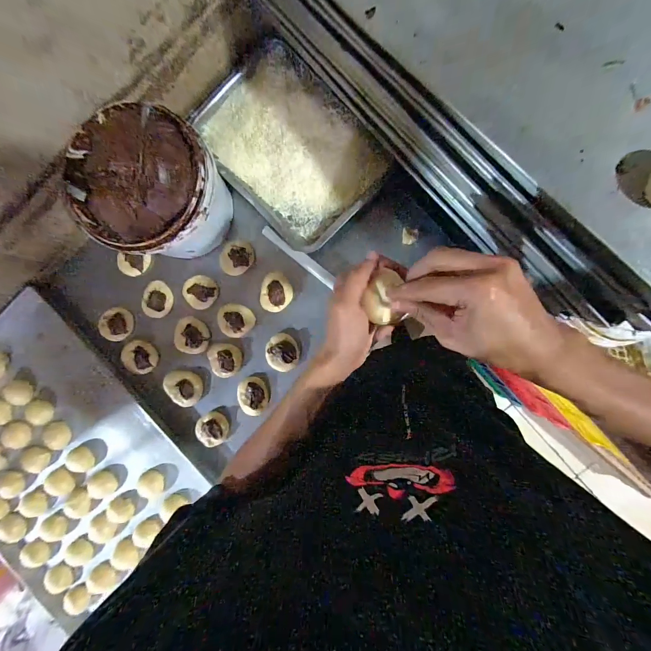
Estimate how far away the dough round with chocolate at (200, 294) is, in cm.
63.4
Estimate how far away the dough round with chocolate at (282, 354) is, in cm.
62.6
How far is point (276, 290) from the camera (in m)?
0.606
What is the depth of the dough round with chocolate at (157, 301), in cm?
64.0
